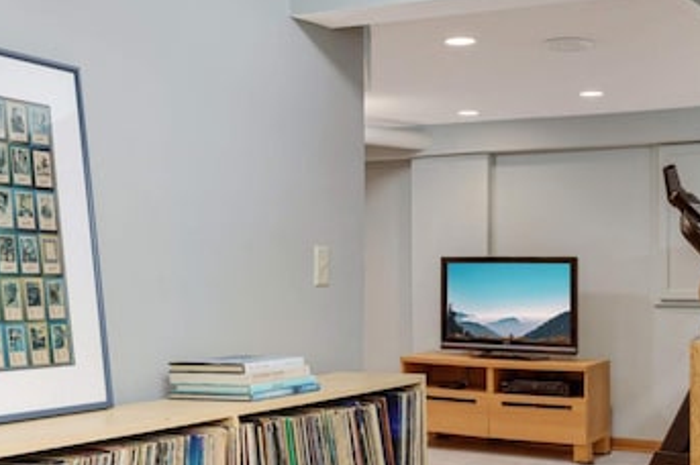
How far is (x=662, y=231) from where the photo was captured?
23.9ft

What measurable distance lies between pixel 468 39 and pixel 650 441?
149 inches

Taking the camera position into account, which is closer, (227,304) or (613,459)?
(227,304)

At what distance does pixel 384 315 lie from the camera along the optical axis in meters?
8.65

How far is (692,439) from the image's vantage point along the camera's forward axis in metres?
1.23

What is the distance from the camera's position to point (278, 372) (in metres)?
2.60

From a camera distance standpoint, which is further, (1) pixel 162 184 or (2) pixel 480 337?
(2) pixel 480 337

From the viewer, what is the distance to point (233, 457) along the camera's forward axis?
2.35m

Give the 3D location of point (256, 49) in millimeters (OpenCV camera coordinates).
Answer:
(-265, -516, 3036)

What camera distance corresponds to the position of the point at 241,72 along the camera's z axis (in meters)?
2.97

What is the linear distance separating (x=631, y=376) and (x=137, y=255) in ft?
18.0

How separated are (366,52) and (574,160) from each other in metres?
4.36

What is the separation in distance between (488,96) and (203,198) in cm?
395

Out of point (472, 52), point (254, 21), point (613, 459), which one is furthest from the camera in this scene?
point (613, 459)

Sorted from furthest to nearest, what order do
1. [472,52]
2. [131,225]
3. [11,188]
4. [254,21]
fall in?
1. [472,52]
2. [254,21]
3. [131,225]
4. [11,188]

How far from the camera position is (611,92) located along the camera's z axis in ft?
20.8

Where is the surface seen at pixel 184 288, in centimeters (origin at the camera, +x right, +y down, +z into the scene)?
(-42, 14, 273)

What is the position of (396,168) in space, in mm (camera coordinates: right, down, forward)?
(379, -516, 8593)

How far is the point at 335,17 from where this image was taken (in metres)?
3.19

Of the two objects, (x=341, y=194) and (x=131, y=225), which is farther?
(x=341, y=194)

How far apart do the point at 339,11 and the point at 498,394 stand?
14.8 feet

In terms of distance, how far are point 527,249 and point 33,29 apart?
589 cm

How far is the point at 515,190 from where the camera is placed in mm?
7908
